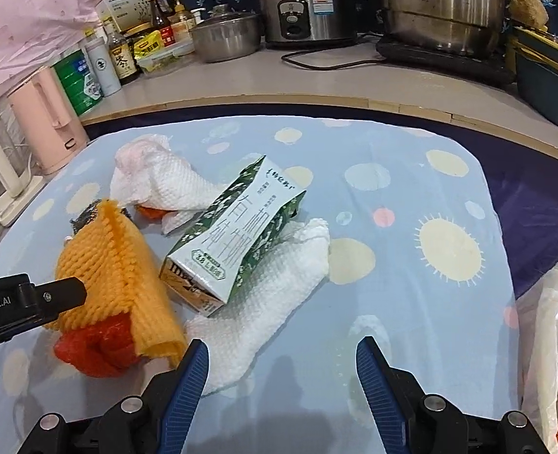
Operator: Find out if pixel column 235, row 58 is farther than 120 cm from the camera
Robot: no
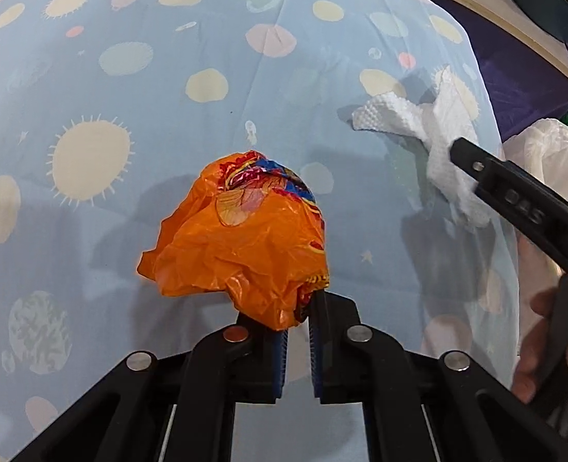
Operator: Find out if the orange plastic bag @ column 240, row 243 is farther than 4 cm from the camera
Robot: yes
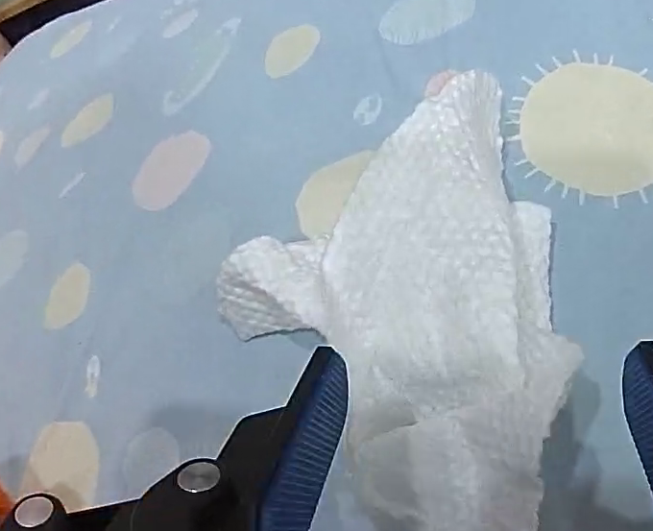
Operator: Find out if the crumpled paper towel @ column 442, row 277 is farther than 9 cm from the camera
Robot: yes
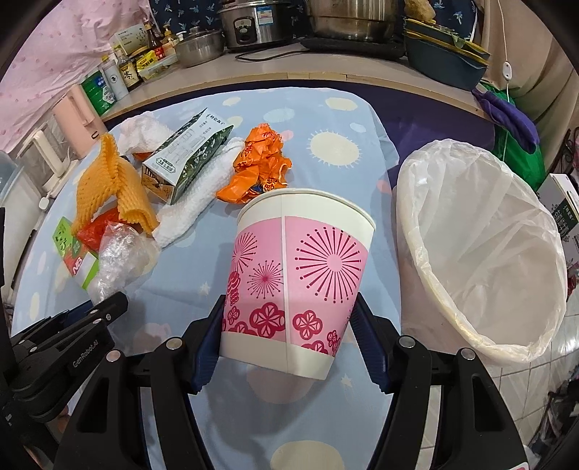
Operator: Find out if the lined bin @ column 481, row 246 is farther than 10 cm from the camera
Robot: yes
